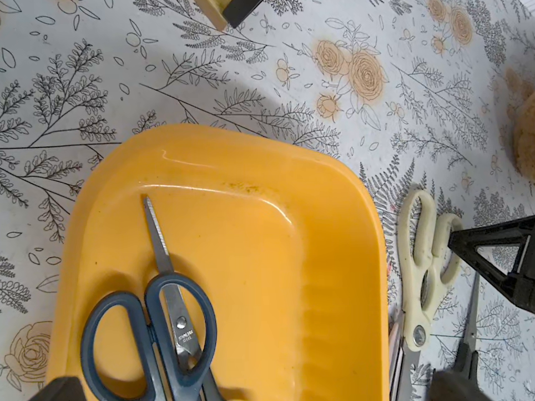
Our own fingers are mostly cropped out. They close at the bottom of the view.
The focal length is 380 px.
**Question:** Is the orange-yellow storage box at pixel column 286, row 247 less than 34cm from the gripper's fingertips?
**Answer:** yes

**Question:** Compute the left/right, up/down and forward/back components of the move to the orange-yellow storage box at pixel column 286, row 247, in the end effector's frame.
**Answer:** 2.5cm right, 6.4cm down, 14.3cm forward

